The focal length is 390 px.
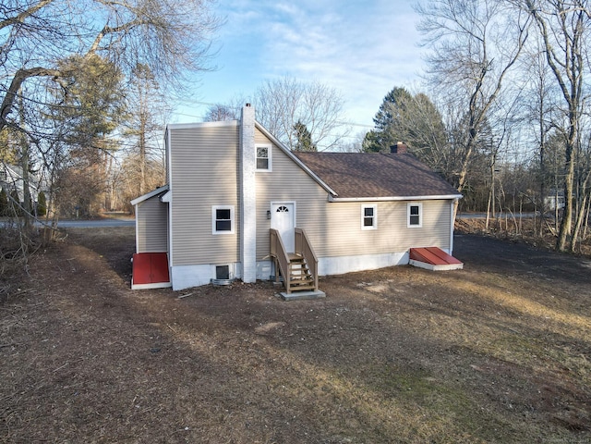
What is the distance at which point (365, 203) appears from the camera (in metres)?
15.0

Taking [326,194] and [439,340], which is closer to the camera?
[439,340]

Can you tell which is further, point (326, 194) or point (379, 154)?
point (379, 154)

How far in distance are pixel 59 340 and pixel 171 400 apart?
139 inches

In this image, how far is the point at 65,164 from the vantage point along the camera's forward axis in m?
16.5

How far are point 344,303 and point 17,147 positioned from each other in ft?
31.2

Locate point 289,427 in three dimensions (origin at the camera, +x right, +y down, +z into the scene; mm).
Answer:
(-76, 2611, 4906)

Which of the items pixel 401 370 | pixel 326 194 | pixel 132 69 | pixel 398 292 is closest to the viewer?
pixel 401 370

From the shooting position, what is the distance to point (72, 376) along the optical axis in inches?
240

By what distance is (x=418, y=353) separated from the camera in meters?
7.37

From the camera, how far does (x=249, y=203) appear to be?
41.9ft

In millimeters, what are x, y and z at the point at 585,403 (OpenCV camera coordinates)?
(4248, 2654, 5648)

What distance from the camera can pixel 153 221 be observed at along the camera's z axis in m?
14.4

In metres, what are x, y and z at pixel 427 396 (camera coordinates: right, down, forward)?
(1.96, 2.59, 5.75)

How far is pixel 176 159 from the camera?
12.2m

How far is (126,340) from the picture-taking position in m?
7.75

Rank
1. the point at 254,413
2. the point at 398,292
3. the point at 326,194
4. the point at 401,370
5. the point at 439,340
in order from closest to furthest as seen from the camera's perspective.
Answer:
the point at 254,413
the point at 401,370
the point at 439,340
the point at 398,292
the point at 326,194

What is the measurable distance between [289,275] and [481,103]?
20.6 metres

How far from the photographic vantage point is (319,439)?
464 cm

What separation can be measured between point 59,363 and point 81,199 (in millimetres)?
18306

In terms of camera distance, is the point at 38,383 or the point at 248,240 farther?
the point at 248,240

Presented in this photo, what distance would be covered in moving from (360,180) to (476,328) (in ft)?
27.5

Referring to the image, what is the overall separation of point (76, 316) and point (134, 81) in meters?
6.04
